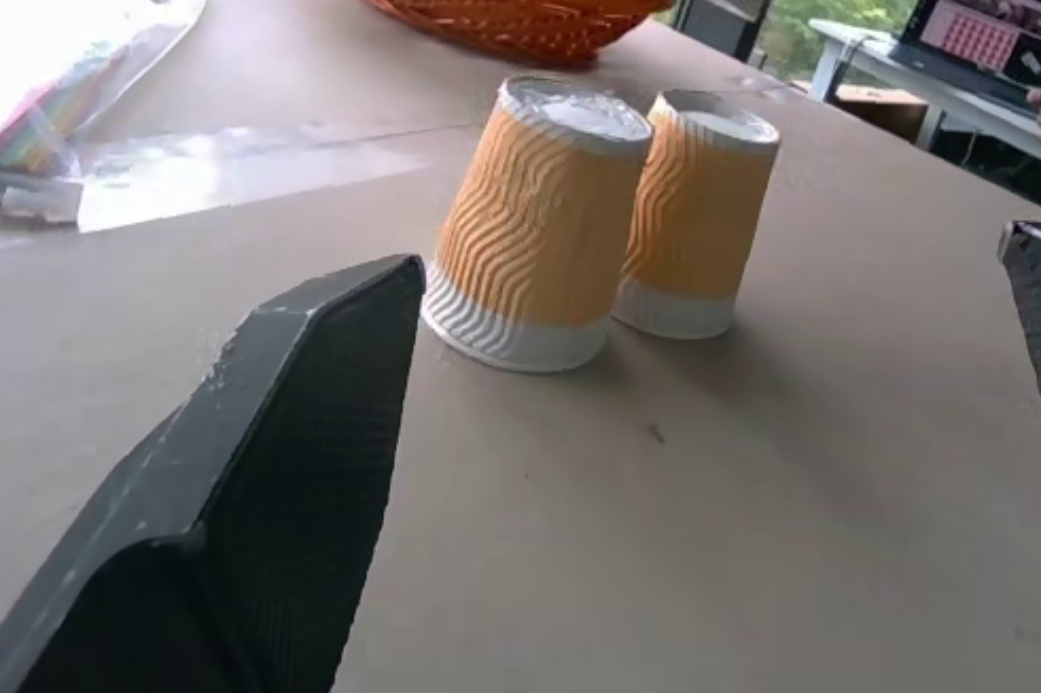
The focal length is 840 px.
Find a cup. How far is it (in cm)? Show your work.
Position in the image: (526, 268)
Endpoints: (501, 368), (571, 86)
Span in the image = sqrt((571 - 501)^2 + (368 - 86)^2) = 291 px
Physical span ≈ 10.3 cm
Distance from the camera = focal length * physical span / span in the image = 840 * 10.3 / 291 = 29.7 cm
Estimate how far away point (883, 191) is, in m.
0.611
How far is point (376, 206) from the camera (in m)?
0.346
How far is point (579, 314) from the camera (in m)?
0.286
